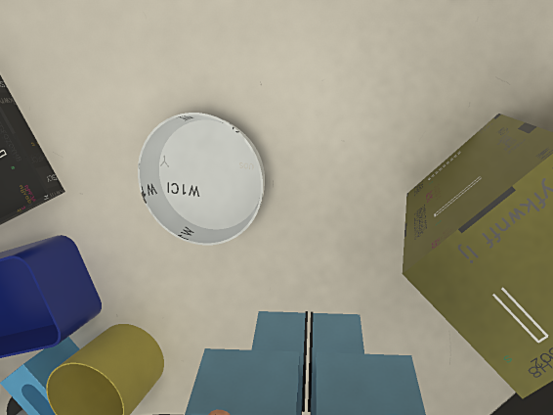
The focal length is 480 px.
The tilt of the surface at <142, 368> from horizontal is 89°.
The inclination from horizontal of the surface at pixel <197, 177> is 0°.
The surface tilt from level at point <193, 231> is 75°.
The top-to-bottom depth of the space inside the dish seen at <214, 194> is 2.3 cm.
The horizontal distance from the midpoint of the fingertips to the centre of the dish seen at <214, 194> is 14.2 cm.
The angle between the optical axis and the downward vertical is 21°.
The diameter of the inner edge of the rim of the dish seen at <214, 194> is 10.7 cm.
